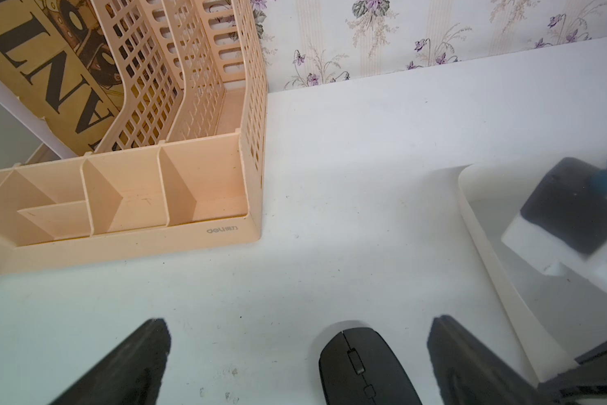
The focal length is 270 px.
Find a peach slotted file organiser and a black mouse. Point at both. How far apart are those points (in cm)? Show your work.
Peach slotted file organiser: at (164, 191), depth ≈ 26.9 cm
Black mouse: at (368, 389), depth ≈ 18.3 cm
Difference across the image ≈ 21.4 cm
Depth difference = 26.9 - 18.3 = 8.6 cm
Distance = sqrt(difference across the image^2 + depth difference^2) = sqrt(21.4^2 + 8.6^2) = 23.1 cm
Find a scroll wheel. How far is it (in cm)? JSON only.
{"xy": [355, 358], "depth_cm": 19.8}
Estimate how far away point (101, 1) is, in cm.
32.7
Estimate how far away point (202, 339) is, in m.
0.242
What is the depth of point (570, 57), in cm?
43.5
